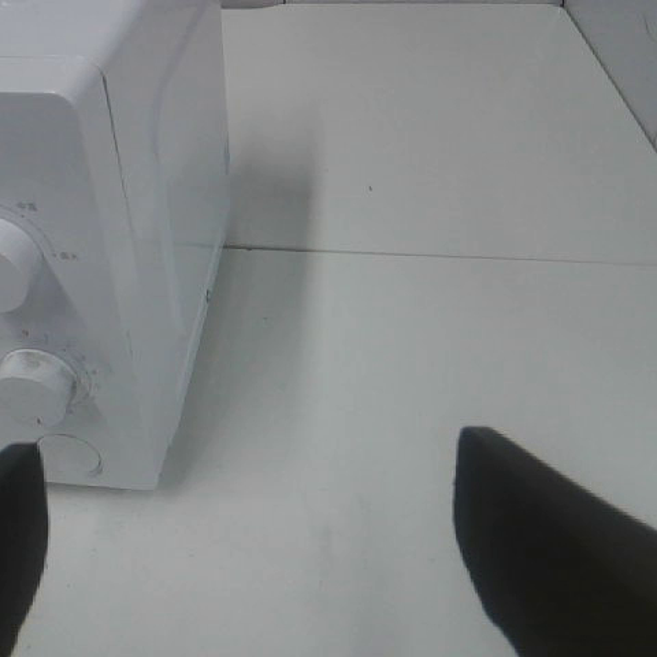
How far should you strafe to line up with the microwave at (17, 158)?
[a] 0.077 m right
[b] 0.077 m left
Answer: b
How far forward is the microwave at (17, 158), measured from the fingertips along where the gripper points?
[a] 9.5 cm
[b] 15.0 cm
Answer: b
